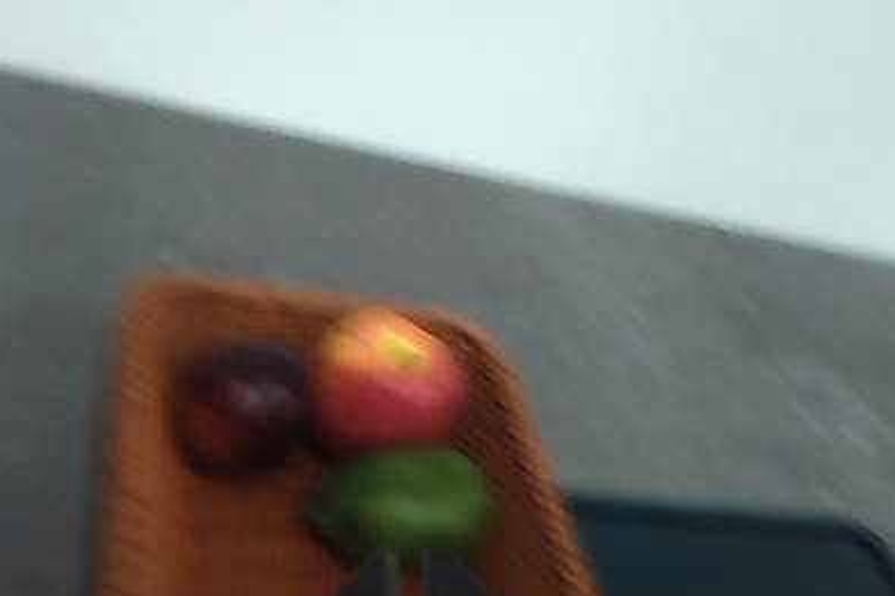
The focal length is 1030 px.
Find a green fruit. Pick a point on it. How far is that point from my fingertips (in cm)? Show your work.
Where the fingertips would meet: at (421, 579), depth: about 12.3 cm
Green fruit: at (402, 501), depth: about 43.6 cm
Ahead = object depth - fingertip depth = 43.6 - 12.3 = 31.3 cm
Right of the fingertips: about -0.5 cm
Down from the fingertips: about 4.2 cm
Distance = sqrt(ahead^2 + right^2 + down^2) = sqrt(31.3^2 + (-0.5)^2 + 4.2^2) = 31.6 cm
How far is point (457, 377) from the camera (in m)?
0.488
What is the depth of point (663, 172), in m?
0.885
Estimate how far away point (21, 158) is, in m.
0.642
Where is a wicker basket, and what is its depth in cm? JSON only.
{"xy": [215, 574], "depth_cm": 43.2}
